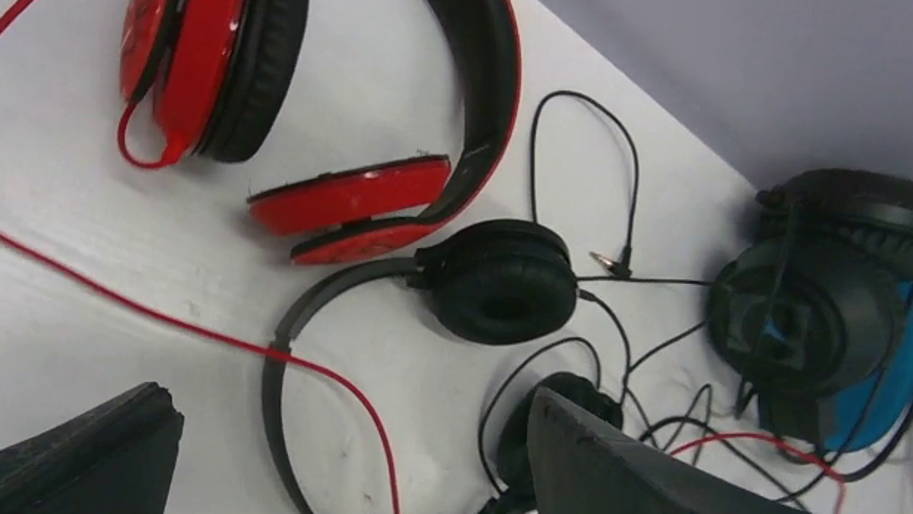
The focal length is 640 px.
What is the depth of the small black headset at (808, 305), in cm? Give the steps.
Physical span ≈ 14.4 cm
Opposite edges: (769, 391), (870, 172)
Span in the image = √((870 - 769)² + (391 - 172)²) = 241 px
Distance from the camera = focal length · physical span / span in the image = 640 · 14.4 / 241 = 38.2 cm
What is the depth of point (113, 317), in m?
0.275
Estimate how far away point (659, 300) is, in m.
0.417
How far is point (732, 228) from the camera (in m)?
0.448
